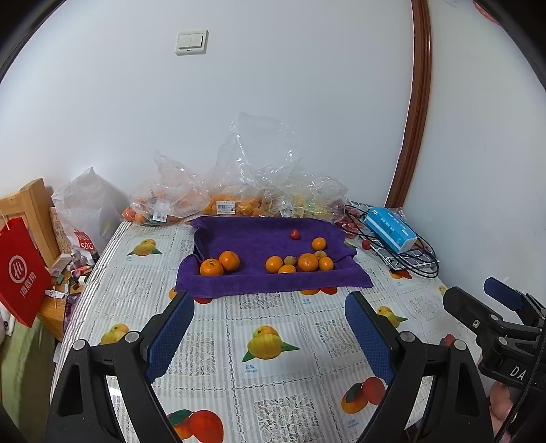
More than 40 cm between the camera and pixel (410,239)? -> yep
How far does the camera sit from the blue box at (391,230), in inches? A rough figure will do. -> I'd say 20 in.
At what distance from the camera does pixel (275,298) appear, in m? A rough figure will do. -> 0.37 m or so.
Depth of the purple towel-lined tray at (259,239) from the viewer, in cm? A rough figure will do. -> Around 51 cm.
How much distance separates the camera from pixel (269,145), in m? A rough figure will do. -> Its depth is about 0.47 m.
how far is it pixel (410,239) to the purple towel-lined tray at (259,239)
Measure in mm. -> About 416 mm, straight-line.
